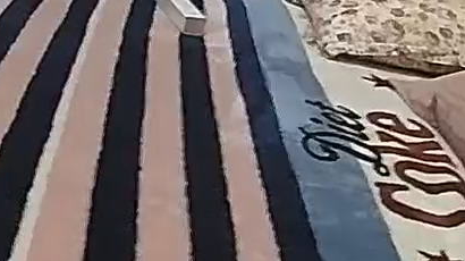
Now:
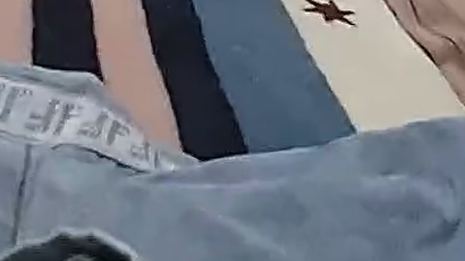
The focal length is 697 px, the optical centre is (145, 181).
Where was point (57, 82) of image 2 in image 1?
out of view
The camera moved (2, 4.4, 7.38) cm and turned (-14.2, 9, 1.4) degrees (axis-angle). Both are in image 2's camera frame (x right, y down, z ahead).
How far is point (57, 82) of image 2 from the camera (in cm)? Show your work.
In image 1: out of view, so can't triangulate
Depth by eye: about 24.3 cm
